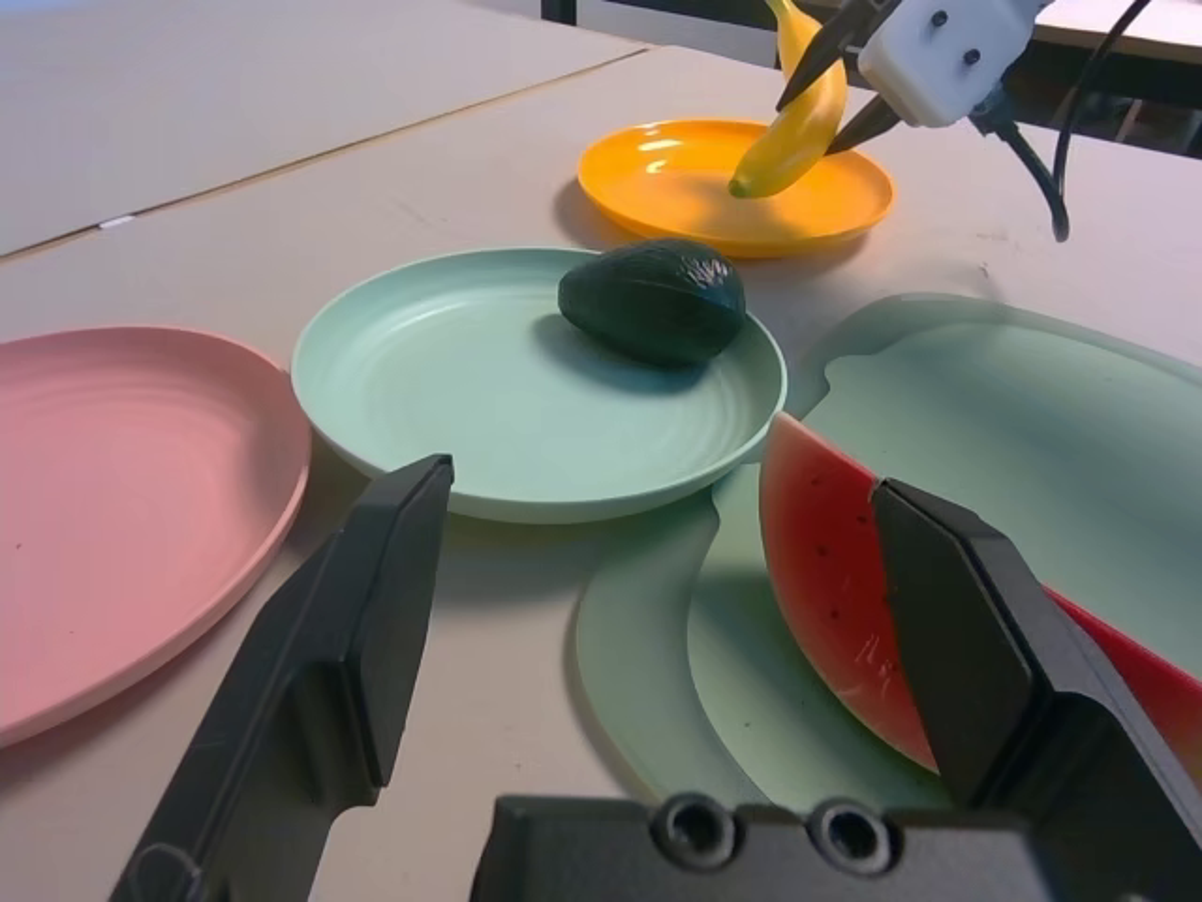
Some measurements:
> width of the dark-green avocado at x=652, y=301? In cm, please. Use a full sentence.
The dark-green avocado at x=652, y=301 has a width of 5.1 cm.
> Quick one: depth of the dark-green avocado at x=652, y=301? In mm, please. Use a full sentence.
The dark-green avocado at x=652, y=301 has a depth from the camera of 303 mm.
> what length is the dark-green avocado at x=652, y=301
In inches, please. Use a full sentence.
The longest visible dimension of the dark-green avocado at x=652, y=301 is 3.2 in.
